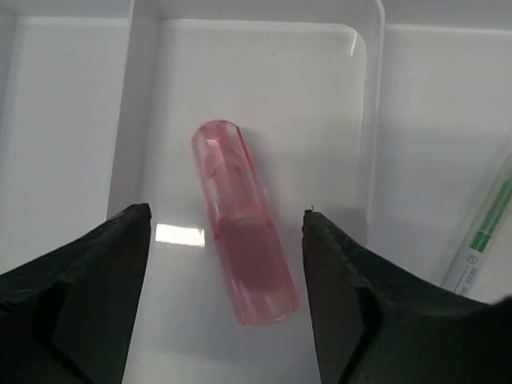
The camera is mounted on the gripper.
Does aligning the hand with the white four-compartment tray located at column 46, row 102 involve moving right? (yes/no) no
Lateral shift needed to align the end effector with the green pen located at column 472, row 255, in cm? 10.2cm right
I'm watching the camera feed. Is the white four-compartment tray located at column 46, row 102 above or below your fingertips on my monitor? above
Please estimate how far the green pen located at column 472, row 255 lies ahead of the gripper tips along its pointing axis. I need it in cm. 0.6cm
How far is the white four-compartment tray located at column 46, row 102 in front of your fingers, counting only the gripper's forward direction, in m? 0.083m
